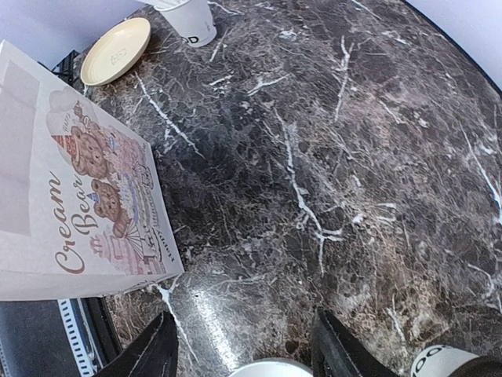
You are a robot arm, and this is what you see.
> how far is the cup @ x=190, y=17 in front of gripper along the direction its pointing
15.8 inches.
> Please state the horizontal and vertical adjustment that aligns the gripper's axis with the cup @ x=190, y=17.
3.5 inches to the left, then 7.1 inches up.
